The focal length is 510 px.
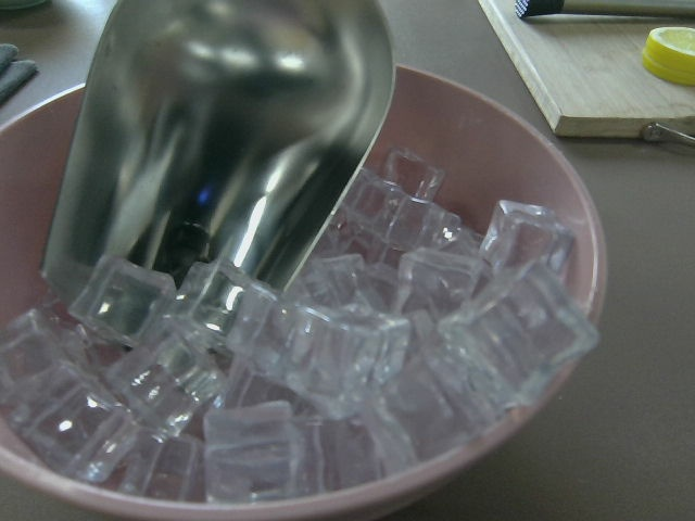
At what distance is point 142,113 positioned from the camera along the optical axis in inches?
6.88

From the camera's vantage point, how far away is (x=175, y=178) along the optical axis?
179 mm

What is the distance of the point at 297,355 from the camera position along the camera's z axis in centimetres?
14.8

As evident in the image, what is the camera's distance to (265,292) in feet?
0.53

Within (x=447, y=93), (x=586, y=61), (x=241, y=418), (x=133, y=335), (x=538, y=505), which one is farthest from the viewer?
(x=586, y=61)

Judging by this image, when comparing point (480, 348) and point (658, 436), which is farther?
point (658, 436)

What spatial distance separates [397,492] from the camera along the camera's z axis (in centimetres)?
10.8

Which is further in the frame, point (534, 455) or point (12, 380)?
point (534, 455)

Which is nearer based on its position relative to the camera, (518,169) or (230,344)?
(230,344)

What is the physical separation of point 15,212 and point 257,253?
0.09 metres

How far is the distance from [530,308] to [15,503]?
0.624 ft

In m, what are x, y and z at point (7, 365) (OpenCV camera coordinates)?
(-0.095, 0.028, 0.140)

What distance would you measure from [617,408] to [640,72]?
0.986 feet

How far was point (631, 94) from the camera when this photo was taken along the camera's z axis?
14.43 inches

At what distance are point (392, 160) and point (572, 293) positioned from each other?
109mm

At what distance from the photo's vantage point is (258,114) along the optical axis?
0.17m

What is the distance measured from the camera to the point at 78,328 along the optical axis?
164mm

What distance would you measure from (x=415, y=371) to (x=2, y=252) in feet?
0.49

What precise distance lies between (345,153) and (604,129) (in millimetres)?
254

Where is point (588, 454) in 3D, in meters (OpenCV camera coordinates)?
(0.095, 0.075, 0.199)

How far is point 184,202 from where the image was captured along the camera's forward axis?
0.18 m

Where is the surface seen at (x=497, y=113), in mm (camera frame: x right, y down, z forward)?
(60, -60, 201)

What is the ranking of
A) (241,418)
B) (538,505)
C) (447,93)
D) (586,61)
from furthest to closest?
(586,61), (447,93), (538,505), (241,418)
